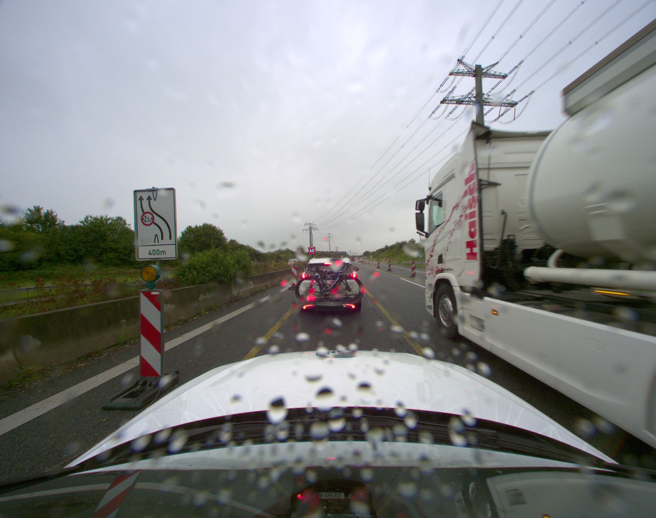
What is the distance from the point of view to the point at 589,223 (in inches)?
80.9

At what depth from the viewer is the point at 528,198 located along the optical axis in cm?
339

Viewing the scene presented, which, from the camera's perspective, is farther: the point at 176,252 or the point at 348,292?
the point at 176,252

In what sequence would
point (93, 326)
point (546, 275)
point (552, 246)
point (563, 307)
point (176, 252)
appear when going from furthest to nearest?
point (176, 252) → point (93, 326) → point (546, 275) → point (552, 246) → point (563, 307)

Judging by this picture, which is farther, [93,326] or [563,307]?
[93,326]

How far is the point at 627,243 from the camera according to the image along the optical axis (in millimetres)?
2040

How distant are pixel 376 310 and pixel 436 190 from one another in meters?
3.60

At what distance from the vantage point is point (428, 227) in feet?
17.1

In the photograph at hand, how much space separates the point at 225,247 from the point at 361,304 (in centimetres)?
6993

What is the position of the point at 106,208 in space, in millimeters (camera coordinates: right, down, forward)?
(-6098, -1310, 6612)

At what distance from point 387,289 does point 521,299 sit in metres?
8.54

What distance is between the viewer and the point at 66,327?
3813 mm

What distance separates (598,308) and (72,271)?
203 ft

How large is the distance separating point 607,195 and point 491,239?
1.38 meters

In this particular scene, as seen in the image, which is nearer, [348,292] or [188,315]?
[188,315]

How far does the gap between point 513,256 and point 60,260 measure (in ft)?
215

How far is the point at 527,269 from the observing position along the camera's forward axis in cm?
325

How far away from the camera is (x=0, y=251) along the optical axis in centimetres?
3850

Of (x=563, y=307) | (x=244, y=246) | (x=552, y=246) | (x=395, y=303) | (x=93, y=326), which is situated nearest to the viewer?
(x=563, y=307)

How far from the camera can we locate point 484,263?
11.2 feet

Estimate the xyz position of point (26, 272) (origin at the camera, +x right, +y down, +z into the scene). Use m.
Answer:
(-48.89, 2.29, 39.24)

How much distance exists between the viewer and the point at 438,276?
506 cm

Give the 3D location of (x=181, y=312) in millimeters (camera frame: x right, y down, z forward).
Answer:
(-1898, 679, 3078)
